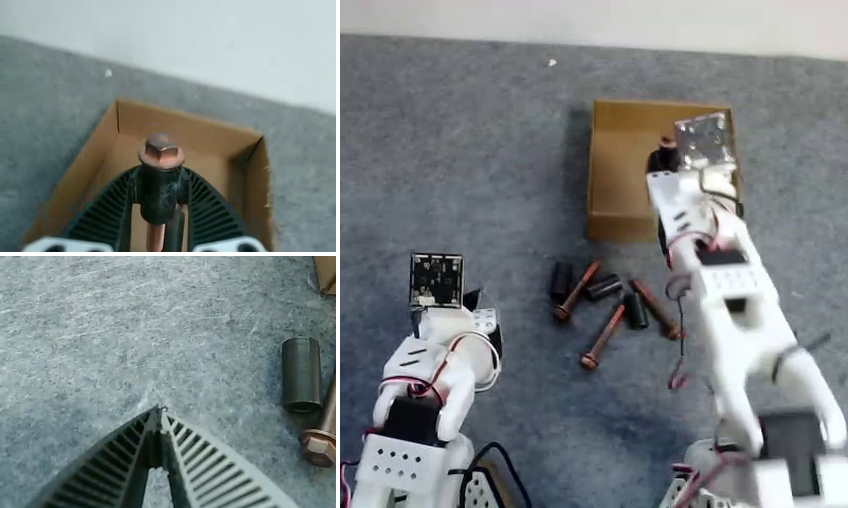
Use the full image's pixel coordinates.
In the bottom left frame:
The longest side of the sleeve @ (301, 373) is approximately 4 cm.
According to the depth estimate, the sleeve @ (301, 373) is 17 cm from the camera.
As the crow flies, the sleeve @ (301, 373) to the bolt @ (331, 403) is 2 cm.
